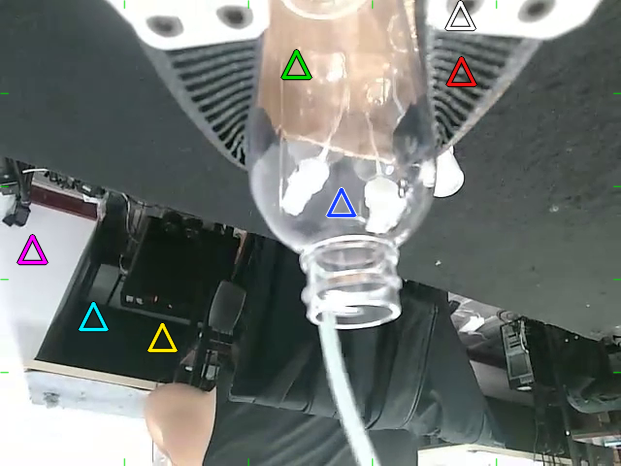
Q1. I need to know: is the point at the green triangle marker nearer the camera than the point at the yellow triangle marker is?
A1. yes

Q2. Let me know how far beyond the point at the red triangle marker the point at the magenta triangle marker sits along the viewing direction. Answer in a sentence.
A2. The point at the magenta triangle marker is more remote from the camera than the point at the red triangle marker by 146.5 cm.

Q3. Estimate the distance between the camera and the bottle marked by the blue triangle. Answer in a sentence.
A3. The bottle marked by the blue triangle is at a depth of 10.4 cm.

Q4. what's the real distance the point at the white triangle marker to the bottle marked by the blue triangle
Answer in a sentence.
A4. The direct distance between the point at the white triangle marker and the bottle marked by the blue triangle works out to 4.5 cm.

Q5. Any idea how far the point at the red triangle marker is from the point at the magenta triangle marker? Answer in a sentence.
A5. A straight line from the point at the red triangle marker to the point at the magenta triangle marker would be 179.0 cm long.

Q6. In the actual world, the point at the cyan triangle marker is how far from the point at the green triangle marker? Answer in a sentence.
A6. The straight-line distance between the point at the cyan triangle marker and the point at the green triangle marker is 161.6 cm.

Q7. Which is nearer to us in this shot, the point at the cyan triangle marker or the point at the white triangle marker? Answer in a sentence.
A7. Of the point at the cyan triangle marker and the point at the white triangle marker, the camera is closer to the point at the white triangle marker.

